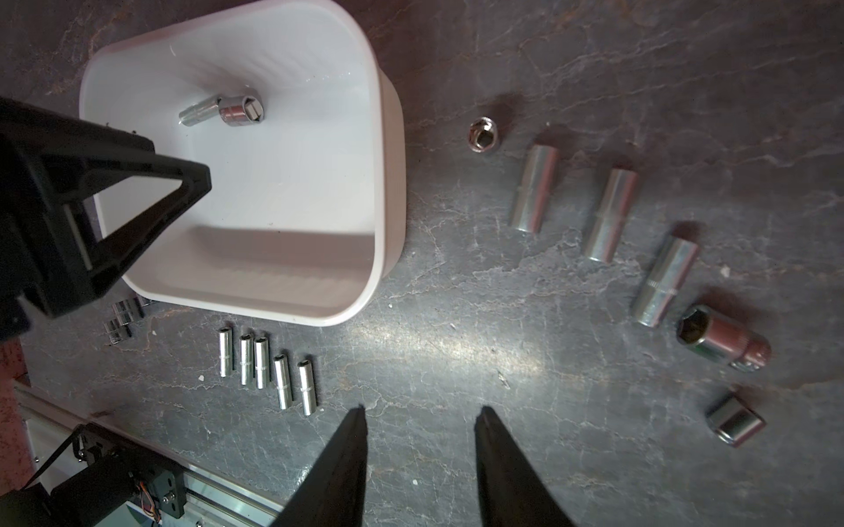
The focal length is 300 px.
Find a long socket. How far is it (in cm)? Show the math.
Position in the image: (306, 372)
Opposite edges: (304, 360), (310, 414)
Apparent size = √((310 − 304)² + (414 − 360)²) = 54 px
Real size ≈ 4.8 cm
Distance from the camera = focal length × real size / apparent size = 300 × 4.8 / 54 = 26.7 cm
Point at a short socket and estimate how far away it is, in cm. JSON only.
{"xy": [710, 333], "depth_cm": 15.0}
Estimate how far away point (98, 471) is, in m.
0.37
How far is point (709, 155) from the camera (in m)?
0.15
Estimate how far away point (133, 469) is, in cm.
38.7
